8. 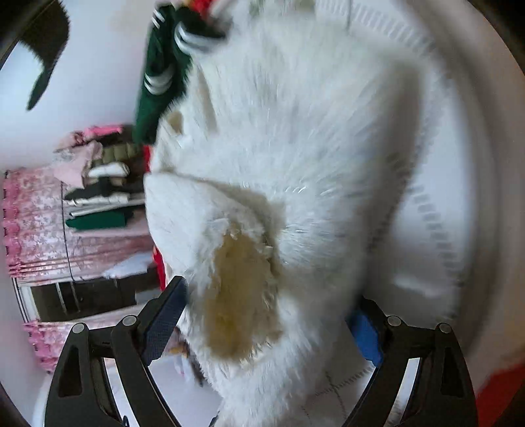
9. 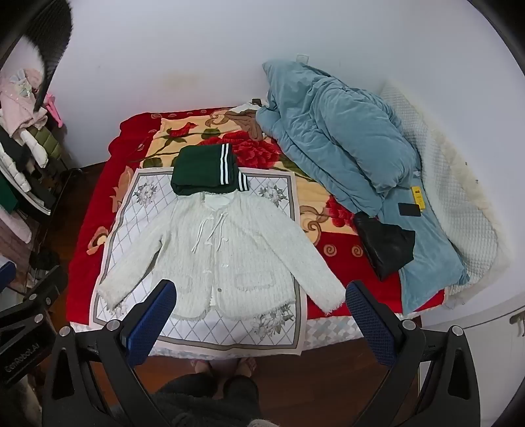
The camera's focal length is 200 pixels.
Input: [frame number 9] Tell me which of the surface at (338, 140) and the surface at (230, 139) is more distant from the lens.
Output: surface at (230, 139)
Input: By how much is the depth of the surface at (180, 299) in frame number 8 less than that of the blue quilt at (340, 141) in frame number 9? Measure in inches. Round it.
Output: 27
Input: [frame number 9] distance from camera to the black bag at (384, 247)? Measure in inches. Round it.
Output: 28
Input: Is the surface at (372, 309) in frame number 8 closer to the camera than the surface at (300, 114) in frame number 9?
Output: yep
